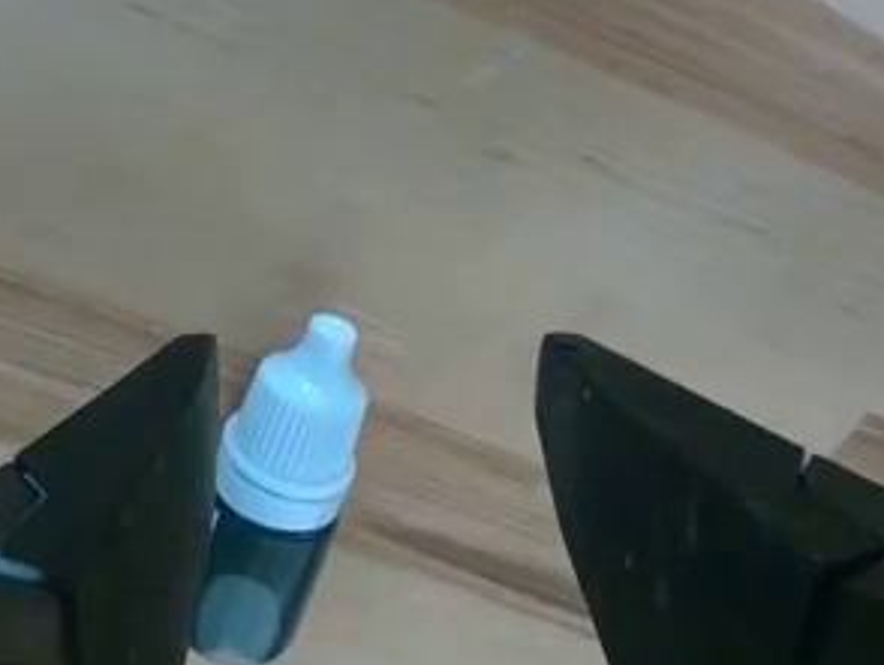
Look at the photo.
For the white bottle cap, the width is 0.6 in.
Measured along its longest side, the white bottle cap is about 1.1 in.
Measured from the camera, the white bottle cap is 4.7 in away.
